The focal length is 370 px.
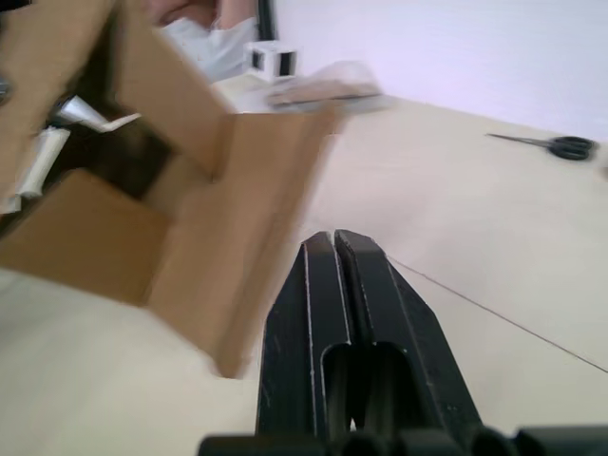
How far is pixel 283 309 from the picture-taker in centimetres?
6.7

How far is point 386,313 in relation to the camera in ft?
0.210

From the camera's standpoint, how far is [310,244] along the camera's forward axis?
8.5 centimetres

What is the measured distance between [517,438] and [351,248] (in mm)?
43

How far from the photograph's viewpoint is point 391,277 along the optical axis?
0.072 metres

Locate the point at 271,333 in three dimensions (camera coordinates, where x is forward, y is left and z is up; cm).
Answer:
(6.4, 0.6, -1.9)

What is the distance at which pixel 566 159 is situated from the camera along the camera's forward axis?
446 millimetres

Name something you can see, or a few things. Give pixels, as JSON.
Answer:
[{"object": "box", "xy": [218, 191]}]

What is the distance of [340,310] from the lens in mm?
65

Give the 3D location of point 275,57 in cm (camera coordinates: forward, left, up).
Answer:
(65.4, 5.4, 29.3)

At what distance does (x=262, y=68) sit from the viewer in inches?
27.41

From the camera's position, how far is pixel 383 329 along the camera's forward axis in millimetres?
62
